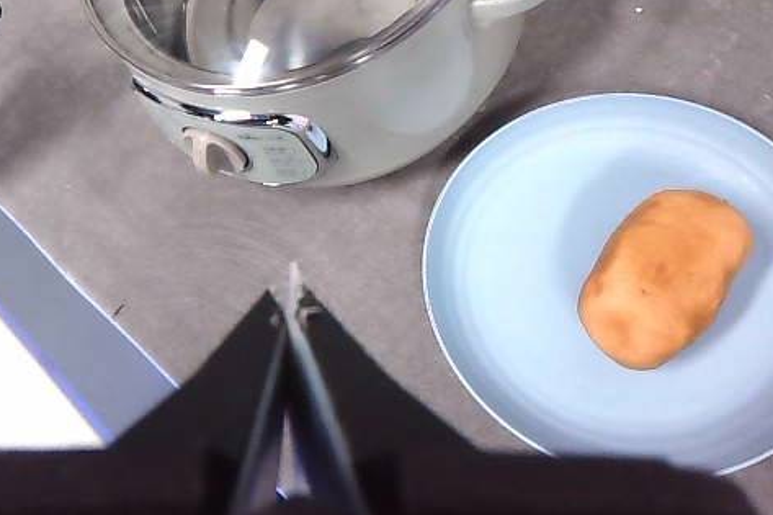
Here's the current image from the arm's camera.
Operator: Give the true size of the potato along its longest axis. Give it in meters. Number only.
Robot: 0.089
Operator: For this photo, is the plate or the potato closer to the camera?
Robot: potato
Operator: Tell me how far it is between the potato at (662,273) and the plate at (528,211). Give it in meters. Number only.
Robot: 0.091
